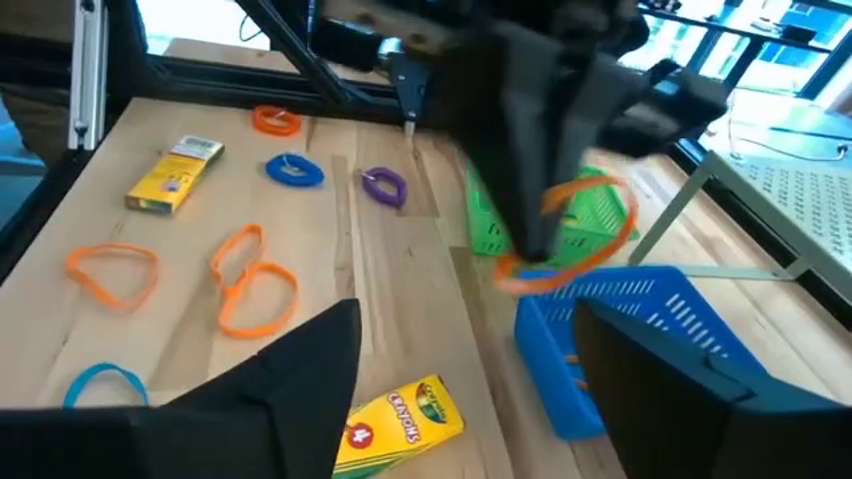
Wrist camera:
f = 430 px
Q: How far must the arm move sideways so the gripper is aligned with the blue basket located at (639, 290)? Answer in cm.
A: 16.0 right
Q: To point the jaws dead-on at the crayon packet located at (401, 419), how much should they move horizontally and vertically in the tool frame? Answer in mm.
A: 31 left, 136 down
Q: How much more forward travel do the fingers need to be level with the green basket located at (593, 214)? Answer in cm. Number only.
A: 33.5
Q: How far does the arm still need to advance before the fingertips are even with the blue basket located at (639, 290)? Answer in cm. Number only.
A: 22.4
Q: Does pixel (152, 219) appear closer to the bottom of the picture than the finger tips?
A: no
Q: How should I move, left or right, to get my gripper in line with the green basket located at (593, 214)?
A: right
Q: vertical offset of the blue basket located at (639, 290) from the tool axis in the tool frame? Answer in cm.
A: 11.1 down
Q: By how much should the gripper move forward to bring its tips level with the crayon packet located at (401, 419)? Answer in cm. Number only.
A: 10.7
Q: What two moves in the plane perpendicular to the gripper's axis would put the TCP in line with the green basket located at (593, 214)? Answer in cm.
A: 15.4 right, 7.9 down
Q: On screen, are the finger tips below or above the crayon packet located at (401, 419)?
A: above
